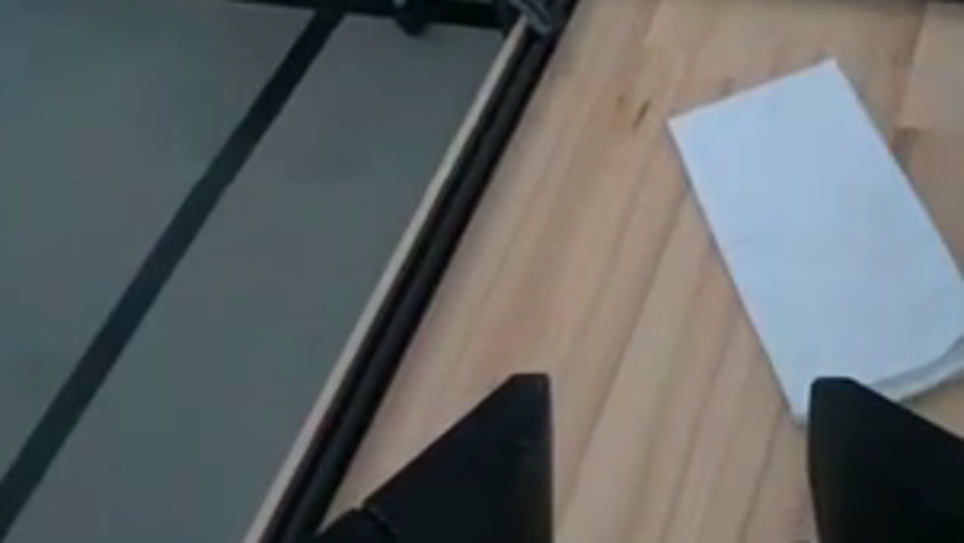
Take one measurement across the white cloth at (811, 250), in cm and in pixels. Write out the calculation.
Actual size ≈ 11.9 cm
Opposite edges: (735, 285), (921, 201)
Size in pixels = √((921 - 735)² + (285 - 201)²) = 204 px
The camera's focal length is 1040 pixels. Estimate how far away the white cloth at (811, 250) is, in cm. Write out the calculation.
Distance from the camera = focal length × actual size / size in pixels = 1040 × 11.9 / 204 = 60.7 cm
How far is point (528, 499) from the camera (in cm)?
8.4
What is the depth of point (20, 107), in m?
2.234
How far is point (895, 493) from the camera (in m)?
0.083
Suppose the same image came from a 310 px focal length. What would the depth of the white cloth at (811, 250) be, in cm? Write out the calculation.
Distance from the camera = focal length × actual size / size in pixels = 310 × 11.9 / 204 = 18.1 cm
